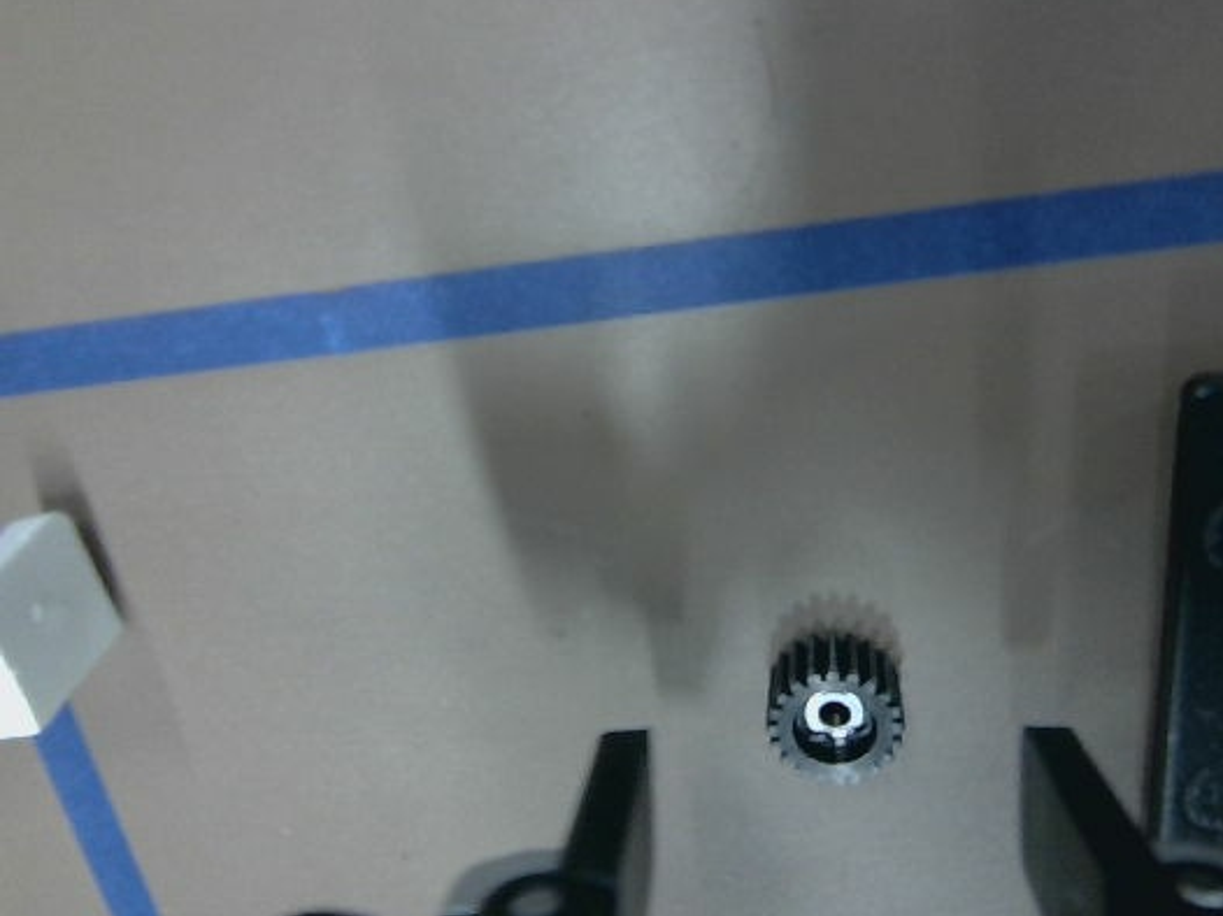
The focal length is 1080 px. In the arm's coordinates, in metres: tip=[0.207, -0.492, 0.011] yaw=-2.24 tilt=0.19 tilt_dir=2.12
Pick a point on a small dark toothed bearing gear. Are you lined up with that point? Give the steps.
Small dark toothed bearing gear: pixel (833, 714)
Going straight down, the gripper lands at: (833, 743)
Error right in the image ≈ 0.000 m
Error up in the image ≈ 0.004 m
Image right, in the arm's axes = (cos(yaw), sin(yaw)) = (cos(-2.24), sin(-2.24)) = (-0.620, -0.784)
Image up, in the arm's axes = (-sin(yaw), cos(yaw)) = (0.784, -0.620)
Move = error right * image right + error up * image up = 0.000 * (-0.620, -0.784) + 0.004 * (0.784, -0.620) = (0.003, -0.002) m
Target = tip + move = (0.207, -0.492) + (0.003, -0.002) = (0.210, -0.494) m
Length of the move = sqrt(0.003^2 + (-0.002)^2) = 0.004 m
Lined up (within 0.02 m)? 0.004 < 0.02, so yes
